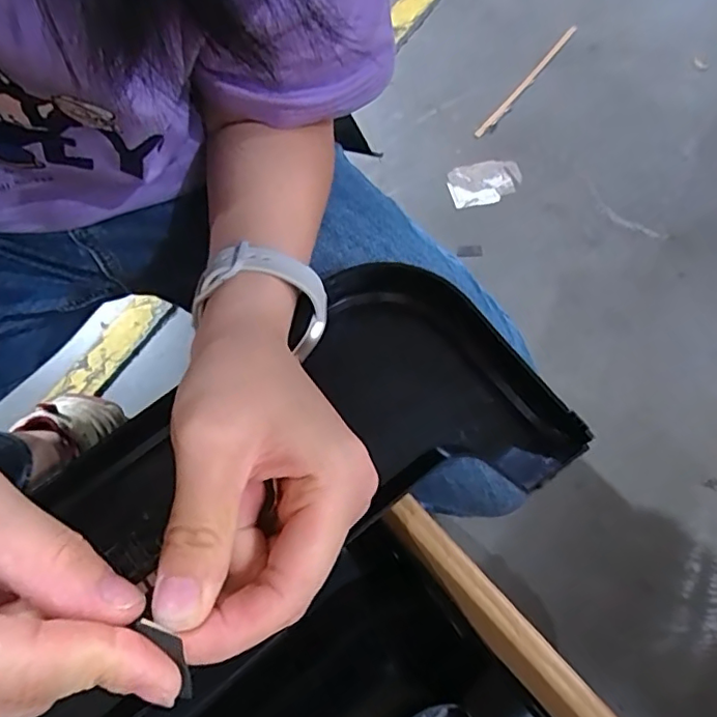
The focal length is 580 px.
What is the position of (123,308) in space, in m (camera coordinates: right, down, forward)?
(-0.298, -0.064, 0.738)

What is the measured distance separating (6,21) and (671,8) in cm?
109.8

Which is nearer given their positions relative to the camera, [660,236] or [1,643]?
[1,643]

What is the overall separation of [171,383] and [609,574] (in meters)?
0.554

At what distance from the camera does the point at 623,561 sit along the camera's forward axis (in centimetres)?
63.0

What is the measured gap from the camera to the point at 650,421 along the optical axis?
0.690 metres

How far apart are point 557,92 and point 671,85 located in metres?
0.173

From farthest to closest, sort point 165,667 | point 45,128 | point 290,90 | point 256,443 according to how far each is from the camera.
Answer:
point 290,90, point 45,128, point 256,443, point 165,667

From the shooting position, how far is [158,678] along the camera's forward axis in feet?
0.504

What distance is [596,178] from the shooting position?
80.4cm

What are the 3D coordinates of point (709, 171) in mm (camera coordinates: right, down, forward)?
(489, -261, 811)

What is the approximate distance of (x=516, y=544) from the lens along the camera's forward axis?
2.214 feet

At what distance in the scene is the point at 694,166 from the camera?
82.1 centimetres

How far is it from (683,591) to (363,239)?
51.6 cm

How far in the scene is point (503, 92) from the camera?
872 mm

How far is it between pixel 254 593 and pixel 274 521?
3.0 cm

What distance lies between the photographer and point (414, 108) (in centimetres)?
85.4

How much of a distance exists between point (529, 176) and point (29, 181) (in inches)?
26.01

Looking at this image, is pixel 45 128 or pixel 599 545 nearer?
pixel 45 128

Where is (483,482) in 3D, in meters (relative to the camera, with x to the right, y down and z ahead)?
(0.095, 0.094, 0.444)

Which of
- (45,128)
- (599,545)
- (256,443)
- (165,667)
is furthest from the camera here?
(599,545)

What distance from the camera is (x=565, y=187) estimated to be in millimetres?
797

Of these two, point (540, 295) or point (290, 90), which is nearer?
point (290, 90)
